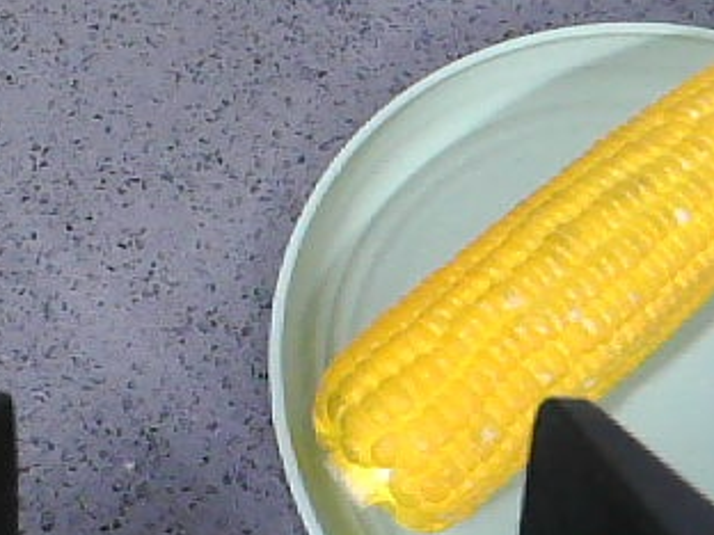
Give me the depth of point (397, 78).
342 mm
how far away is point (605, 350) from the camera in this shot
262 mm
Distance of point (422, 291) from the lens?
272 mm
